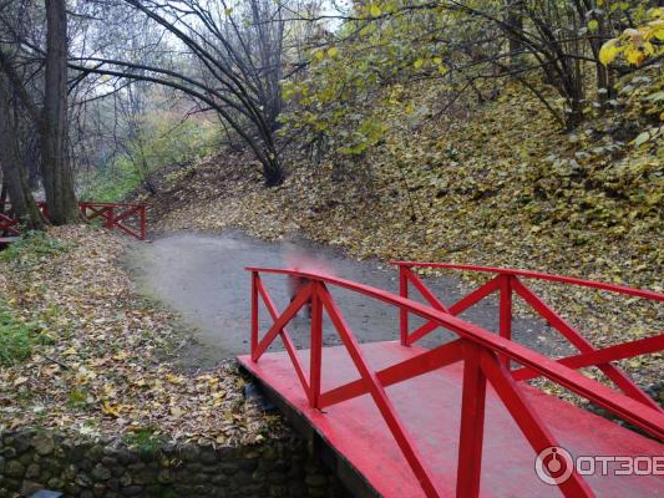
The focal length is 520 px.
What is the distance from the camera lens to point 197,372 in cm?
604

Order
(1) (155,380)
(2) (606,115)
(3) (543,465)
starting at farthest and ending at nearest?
(2) (606,115)
(1) (155,380)
(3) (543,465)

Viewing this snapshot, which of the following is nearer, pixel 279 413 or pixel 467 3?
pixel 279 413

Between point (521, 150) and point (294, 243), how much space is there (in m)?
6.06

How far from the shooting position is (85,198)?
2784 centimetres

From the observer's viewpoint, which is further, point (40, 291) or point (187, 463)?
point (40, 291)

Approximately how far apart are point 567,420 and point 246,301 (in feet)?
20.5

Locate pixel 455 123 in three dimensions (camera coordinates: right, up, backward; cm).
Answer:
(354, 359, -1480)

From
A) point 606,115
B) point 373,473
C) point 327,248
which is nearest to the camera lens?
point 373,473

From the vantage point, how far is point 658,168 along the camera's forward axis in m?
8.43

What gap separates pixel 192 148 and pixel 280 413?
20569 mm

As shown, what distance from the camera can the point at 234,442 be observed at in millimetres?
4755

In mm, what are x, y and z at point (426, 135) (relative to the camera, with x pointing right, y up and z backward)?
(2798, 3365, -15258)

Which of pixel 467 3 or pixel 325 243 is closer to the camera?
pixel 467 3

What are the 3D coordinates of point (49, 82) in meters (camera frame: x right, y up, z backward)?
(-7.09, 4.18, -13.27)

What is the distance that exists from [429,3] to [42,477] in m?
7.03

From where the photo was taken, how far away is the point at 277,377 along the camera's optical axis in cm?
494

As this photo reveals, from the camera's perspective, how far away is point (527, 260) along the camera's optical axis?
29.1ft

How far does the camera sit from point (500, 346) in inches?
78.4

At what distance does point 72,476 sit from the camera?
4.79 metres

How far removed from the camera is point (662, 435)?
142cm

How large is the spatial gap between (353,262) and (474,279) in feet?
10.3

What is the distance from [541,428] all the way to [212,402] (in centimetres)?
412
